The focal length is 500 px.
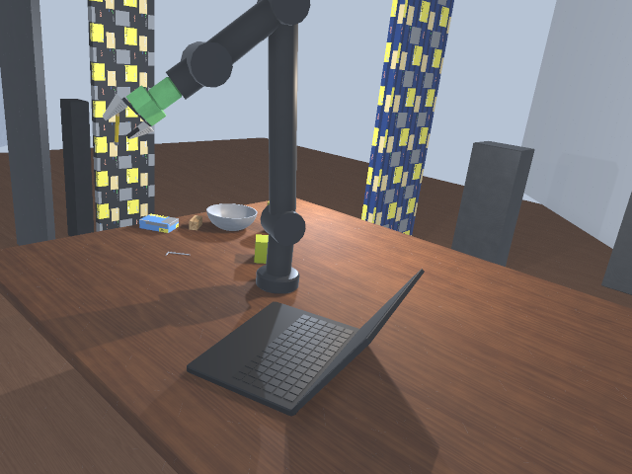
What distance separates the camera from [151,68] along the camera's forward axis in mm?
2478

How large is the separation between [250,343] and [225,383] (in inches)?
5.02

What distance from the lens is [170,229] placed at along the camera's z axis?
1.451 m

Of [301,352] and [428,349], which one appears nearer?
[301,352]

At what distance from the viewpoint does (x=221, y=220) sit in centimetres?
146.8

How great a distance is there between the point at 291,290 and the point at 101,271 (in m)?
0.450

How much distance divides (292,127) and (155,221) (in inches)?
23.96

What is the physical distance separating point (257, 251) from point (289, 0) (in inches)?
23.85

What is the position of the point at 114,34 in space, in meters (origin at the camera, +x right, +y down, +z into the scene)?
(-0.938, -0.942, 2.286)

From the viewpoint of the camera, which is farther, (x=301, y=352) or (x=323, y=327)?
(x=323, y=327)

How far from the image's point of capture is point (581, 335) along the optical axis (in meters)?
1.125

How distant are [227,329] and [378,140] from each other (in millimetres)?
2006

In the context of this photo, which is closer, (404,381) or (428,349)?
(404,381)

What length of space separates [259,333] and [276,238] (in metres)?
0.233

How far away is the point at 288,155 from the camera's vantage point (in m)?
1.059

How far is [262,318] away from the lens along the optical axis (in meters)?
1.006

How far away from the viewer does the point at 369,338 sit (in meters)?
0.670

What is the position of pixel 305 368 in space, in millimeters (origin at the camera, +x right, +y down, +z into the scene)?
(-18, 225, 857)

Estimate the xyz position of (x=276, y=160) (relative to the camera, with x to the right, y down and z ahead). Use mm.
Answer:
(-83, -161, 1060)

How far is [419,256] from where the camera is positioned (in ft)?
4.887

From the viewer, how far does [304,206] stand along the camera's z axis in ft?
6.111
